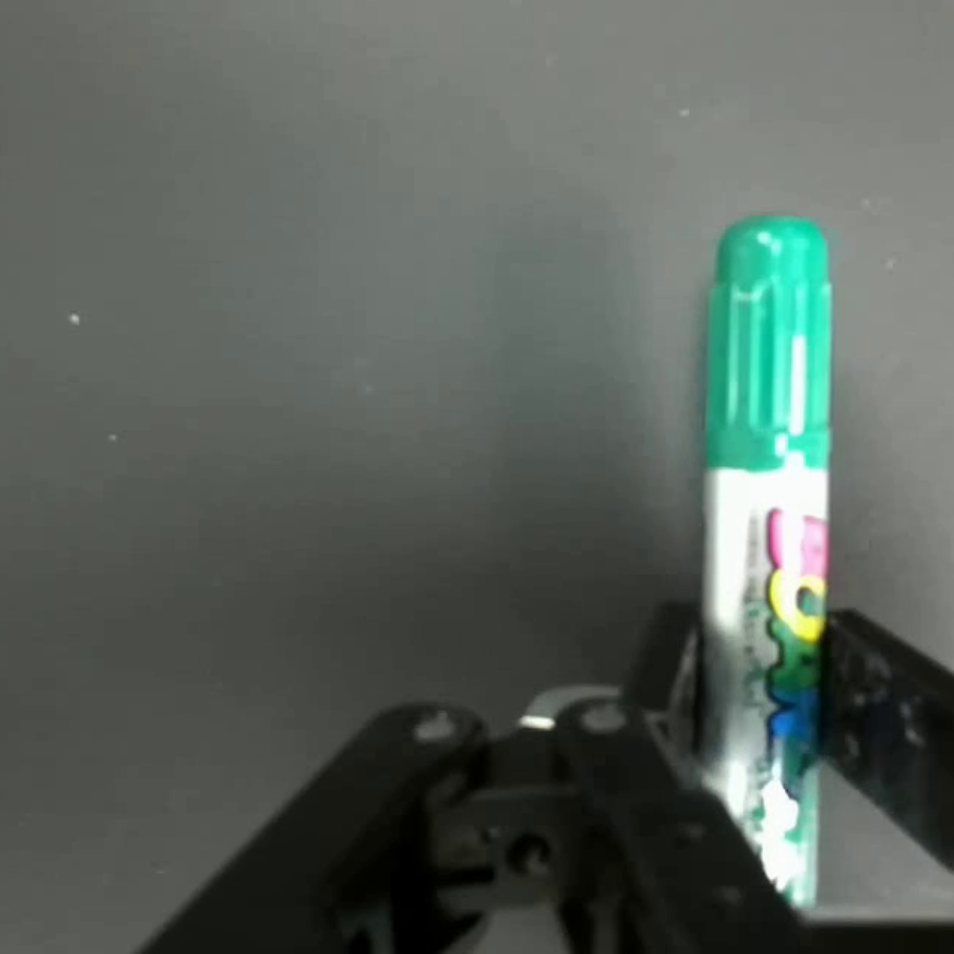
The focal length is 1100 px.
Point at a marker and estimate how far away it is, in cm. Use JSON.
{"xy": [767, 408], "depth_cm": 14.8}
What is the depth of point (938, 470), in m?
0.178
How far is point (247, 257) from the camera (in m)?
0.187
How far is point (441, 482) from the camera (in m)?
0.188
